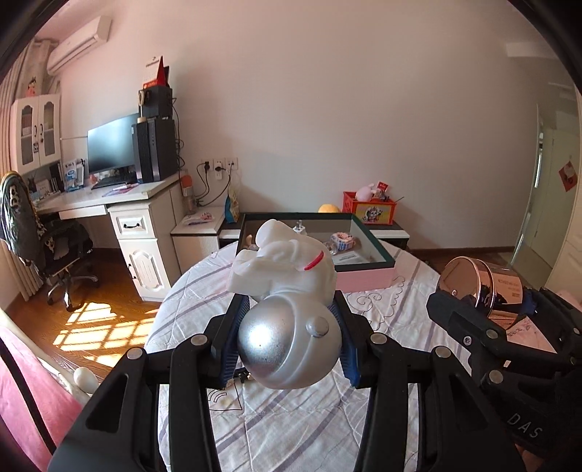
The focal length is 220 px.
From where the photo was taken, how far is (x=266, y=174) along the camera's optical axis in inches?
57.49

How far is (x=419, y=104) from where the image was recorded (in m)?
1.245

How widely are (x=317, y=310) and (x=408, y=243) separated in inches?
78.55

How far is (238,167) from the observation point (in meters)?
1.424

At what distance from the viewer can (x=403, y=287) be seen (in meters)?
0.382

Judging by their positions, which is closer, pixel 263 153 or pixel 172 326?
pixel 172 326

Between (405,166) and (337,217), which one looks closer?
(337,217)

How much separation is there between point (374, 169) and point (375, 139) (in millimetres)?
222

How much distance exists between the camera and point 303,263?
8.9 centimetres

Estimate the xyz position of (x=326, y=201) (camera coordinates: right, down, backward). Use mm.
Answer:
(288, -271, -1566)

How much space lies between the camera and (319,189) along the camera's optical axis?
1.524m

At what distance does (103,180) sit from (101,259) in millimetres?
825

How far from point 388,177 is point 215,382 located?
1713 millimetres

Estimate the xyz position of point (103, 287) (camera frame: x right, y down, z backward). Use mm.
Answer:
(-1436, 382, -1294)

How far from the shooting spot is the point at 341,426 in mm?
171

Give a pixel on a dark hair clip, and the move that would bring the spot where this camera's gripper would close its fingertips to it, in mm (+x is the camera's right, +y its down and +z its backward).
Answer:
[242, 374], offset (-52, 125, -96)

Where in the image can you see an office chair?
(55, 247)

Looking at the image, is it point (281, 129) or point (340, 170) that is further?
point (340, 170)

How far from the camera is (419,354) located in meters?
0.067
